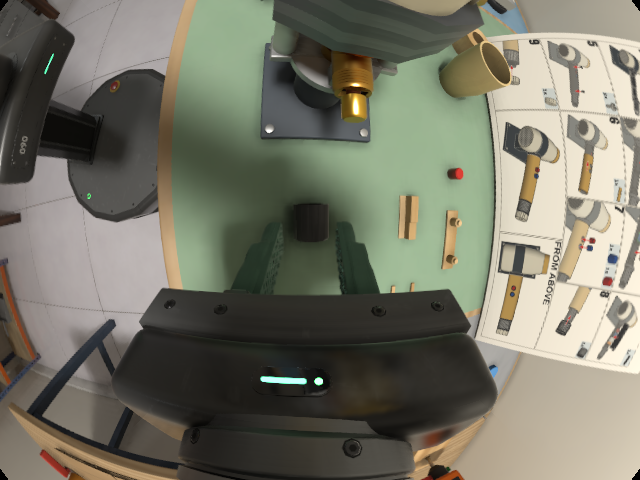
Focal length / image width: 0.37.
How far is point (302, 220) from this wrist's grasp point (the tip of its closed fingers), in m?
0.012

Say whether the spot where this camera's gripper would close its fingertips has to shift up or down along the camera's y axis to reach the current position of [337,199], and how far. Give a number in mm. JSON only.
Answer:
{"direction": "up", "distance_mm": 30}

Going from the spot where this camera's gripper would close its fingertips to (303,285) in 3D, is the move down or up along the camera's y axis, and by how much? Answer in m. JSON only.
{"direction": "down", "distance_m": 0.043}

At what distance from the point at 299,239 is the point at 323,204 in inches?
1.21

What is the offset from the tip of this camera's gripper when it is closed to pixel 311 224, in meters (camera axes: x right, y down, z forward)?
(0.001, -0.007, 0.003)

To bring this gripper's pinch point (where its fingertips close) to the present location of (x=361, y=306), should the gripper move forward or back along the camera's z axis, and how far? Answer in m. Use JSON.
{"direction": "back", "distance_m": 0.091}

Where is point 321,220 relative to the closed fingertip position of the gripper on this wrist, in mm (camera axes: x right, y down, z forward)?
(8, -10, 5)

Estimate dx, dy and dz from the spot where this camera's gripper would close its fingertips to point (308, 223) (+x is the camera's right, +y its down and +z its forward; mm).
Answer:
(-1, -8, 3)

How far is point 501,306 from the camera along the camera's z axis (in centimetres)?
24.1

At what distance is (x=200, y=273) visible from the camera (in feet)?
0.594

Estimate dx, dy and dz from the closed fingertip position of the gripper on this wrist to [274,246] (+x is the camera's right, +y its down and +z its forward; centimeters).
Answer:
(-1.8, 0.7, -3.2)

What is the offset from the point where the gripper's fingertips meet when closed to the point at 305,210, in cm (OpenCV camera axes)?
(-0.3, -1.7, 0.2)

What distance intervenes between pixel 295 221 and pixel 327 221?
0.077ft

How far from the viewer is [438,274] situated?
235mm

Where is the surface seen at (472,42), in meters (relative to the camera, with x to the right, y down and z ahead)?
(0.172, -0.223, 0.161)

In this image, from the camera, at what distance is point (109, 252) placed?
2.633 feet

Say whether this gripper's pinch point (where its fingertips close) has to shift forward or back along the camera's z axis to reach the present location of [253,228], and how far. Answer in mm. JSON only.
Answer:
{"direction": "forward", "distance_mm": 21}

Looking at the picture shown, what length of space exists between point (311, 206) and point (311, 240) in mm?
24

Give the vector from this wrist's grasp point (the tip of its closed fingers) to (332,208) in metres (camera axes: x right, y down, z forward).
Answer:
(0.018, -0.022, 0.031)

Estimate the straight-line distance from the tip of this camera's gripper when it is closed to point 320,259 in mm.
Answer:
44
